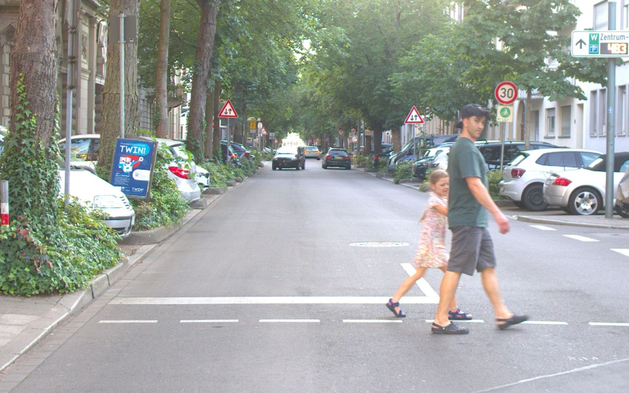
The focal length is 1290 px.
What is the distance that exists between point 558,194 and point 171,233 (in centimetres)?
1095

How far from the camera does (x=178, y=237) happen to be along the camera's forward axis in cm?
1988

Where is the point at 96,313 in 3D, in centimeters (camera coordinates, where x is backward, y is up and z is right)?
(-1150, -103, -194)

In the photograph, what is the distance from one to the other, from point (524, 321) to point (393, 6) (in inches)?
2116

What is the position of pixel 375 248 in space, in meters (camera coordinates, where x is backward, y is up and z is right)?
(-17.42, -0.70, 0.82)

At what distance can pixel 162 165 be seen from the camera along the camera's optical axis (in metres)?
19.6

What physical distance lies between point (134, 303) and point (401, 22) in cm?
5730

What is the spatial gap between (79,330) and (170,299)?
2.04m

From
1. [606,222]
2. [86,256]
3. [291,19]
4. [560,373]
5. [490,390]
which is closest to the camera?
[490,390]

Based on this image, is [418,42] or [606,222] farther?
[418,42]

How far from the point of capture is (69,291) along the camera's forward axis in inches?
468

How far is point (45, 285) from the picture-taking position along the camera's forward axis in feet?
38.5

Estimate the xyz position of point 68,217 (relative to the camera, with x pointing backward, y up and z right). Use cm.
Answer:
(-1335, -21, -255)

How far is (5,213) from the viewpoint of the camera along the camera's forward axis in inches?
511

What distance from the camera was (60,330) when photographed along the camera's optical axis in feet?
34.2

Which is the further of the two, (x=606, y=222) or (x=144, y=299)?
(x=606, y=222)

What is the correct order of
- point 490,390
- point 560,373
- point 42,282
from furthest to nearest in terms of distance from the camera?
point 42,282, point 560,373, point 490,390

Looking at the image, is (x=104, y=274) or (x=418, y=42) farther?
(x=418, y=42)

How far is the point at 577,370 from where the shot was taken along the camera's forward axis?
875 cm

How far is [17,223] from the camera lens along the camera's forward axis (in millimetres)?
11835

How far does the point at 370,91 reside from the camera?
75903mm

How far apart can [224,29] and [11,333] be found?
2869 centimetres

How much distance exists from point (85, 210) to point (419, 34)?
5340 cm
